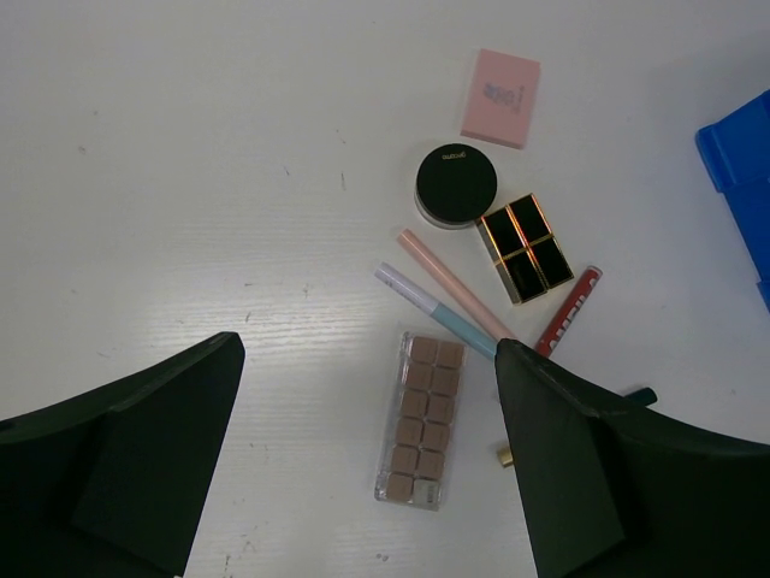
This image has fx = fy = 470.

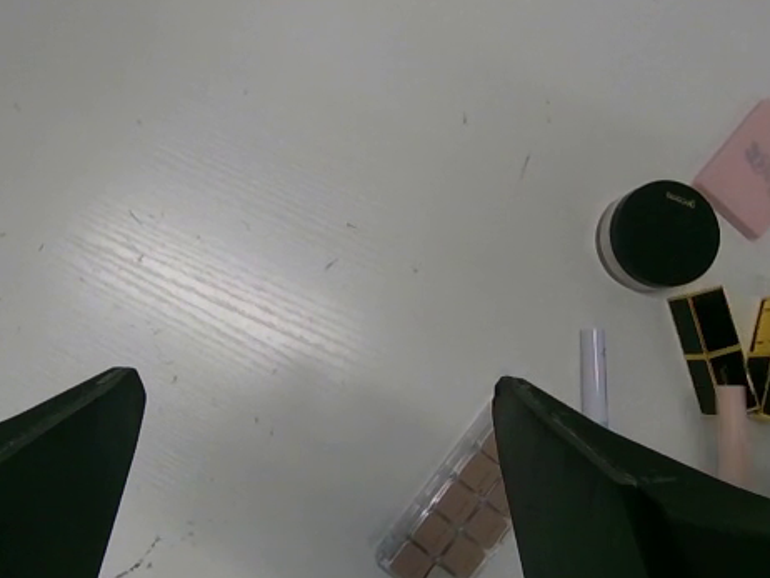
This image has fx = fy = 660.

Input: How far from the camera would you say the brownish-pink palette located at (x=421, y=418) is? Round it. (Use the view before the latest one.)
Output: roughly 14 inches
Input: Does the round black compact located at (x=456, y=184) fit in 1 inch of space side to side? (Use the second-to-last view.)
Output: no
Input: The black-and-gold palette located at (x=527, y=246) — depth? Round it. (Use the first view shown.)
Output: roughly 14 inches
